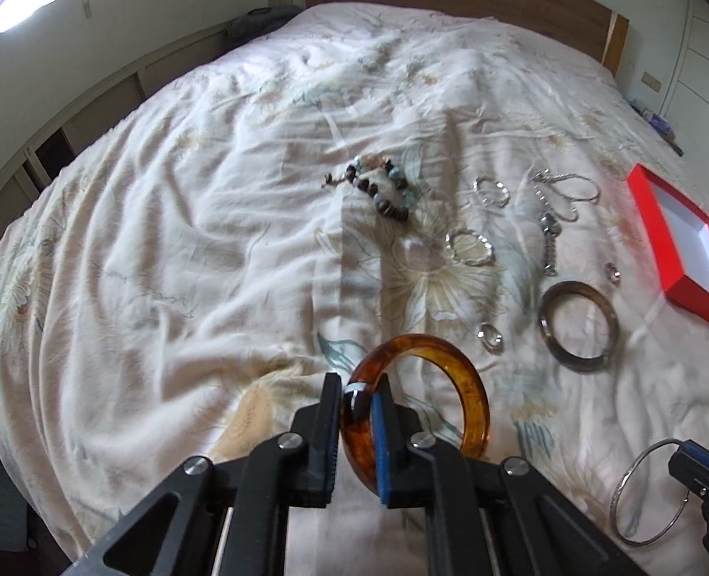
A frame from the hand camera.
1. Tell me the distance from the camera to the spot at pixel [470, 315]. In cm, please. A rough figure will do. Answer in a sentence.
The distance from the camera to the spot at pixel [470, 315] is 20 centimetres.
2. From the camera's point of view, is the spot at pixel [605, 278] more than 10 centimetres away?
Yes.
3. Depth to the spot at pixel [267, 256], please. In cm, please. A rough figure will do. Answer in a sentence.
Measured from the camera, the spot at pixel [267, 256] is 22 centimetres away.
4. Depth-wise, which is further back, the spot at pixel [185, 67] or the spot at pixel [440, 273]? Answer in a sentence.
Between the spot at pixel [440, 273] and the spot at pixel [185, 67], the one that lies farther from the camera is the spot at pixel [185, 67].
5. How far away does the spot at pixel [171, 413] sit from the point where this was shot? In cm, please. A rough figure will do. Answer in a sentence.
Seen from the camera, the spot at pixel [171, 413] lies at a depth of 15 centimetres.
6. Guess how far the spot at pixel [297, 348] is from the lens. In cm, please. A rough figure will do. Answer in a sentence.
Seen from the camera, the spot at pixel [297, 348] lies at a depth of 16 centimetres.
